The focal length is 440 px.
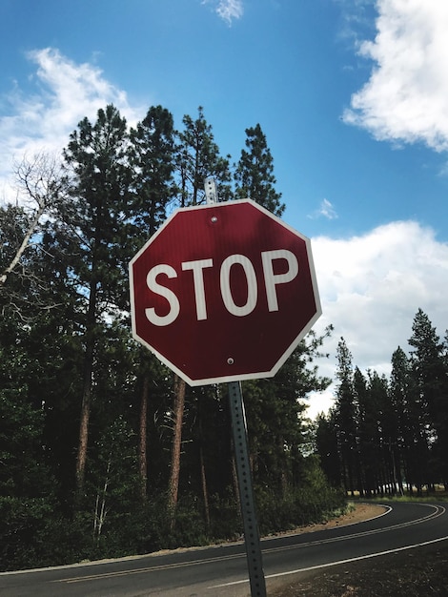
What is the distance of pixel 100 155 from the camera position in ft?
67.2

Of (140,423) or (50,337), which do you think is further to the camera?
(140,423)

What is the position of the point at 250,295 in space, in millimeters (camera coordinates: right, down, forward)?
(107, -14, 1794)

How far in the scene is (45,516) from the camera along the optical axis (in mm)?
16219

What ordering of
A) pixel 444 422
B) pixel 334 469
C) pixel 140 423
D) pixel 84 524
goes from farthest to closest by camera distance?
pixel 334 469 > pixel 444 422 > pixel 140 423 > pixel 84 524

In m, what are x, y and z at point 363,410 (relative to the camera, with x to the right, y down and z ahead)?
(21.15, 16.96, 66.38)

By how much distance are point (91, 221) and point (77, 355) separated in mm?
6359

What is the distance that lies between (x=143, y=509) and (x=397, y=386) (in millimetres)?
52777

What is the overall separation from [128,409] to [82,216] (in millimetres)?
14219

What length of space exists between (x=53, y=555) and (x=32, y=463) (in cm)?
360

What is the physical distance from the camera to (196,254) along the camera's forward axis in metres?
1.87

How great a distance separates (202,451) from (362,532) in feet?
63.3

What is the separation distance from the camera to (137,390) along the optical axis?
95.5 feet

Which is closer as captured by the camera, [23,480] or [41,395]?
[23,480]

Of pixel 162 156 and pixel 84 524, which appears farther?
pixel 162 156

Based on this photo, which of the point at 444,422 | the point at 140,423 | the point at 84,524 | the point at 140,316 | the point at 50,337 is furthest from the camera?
the point at 444,422

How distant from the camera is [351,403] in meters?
67.1

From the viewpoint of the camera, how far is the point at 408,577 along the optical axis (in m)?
8.31

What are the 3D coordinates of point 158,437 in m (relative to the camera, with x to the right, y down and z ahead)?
(-5.02, 10.66, 33.69)

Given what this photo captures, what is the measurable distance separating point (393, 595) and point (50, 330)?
55.4ft

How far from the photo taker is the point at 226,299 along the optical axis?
179cm

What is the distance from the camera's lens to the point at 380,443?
6575 cm

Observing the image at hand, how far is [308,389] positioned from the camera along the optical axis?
29.2 meters
